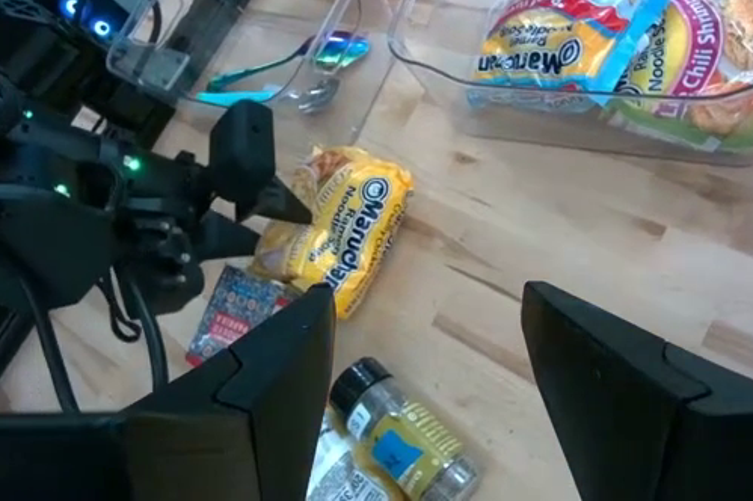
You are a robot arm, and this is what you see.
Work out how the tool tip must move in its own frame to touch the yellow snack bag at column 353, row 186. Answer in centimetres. left by 4 / down by 4 / forward by 26
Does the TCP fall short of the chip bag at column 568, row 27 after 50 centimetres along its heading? no
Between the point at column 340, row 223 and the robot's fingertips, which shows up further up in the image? the point at column 340, row 223
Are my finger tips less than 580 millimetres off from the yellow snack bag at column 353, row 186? yes
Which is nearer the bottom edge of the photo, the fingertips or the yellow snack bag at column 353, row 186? the fingertips
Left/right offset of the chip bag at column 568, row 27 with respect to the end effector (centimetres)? right by 10
